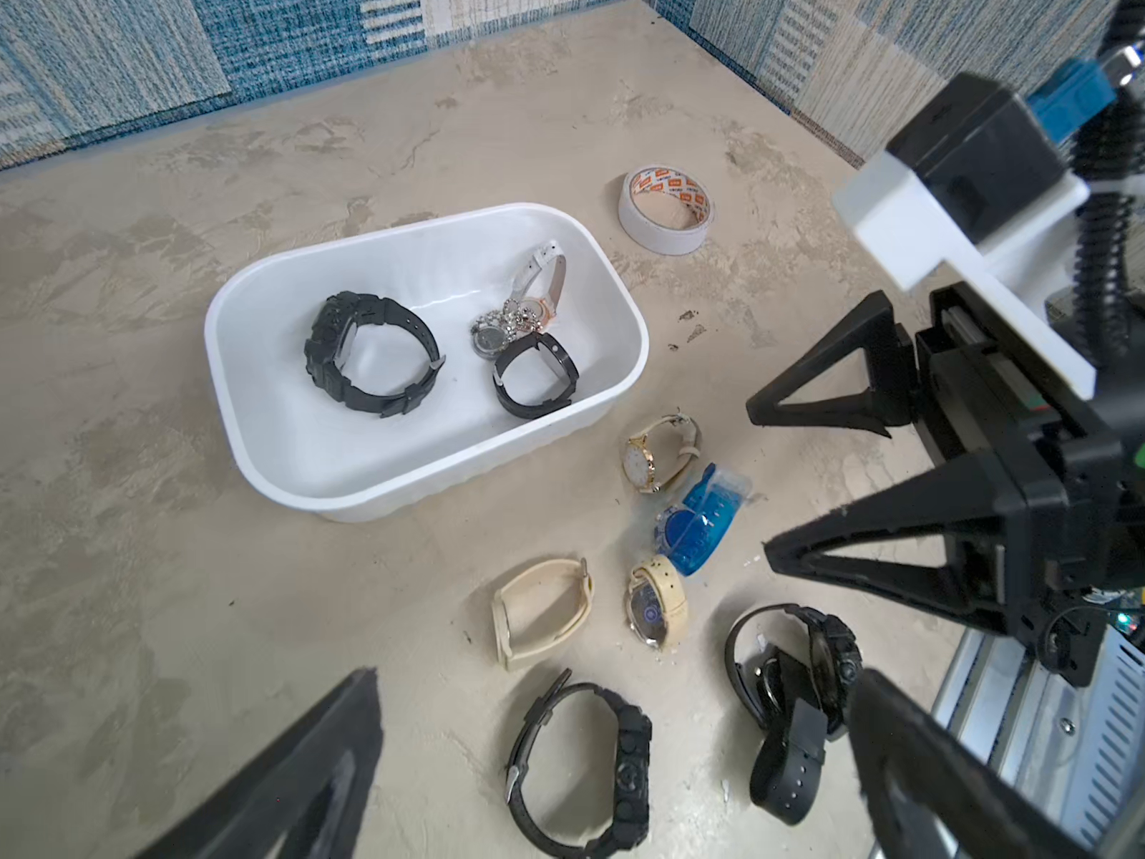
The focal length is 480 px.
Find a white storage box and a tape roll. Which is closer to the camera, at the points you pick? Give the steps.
White storage box: pixel (342, 463), depth ≈ 30.5 cm
Tape roll: pixel (671, 240), depth ≈ 43.7 cm
Compare the depths: 30.5 < 43.7
Closer to the camera: white storage box
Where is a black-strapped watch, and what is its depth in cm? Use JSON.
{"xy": [628, 827], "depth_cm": 22.1}
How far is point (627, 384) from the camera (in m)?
0.297
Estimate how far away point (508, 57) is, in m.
0.534
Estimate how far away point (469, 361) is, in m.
0.355
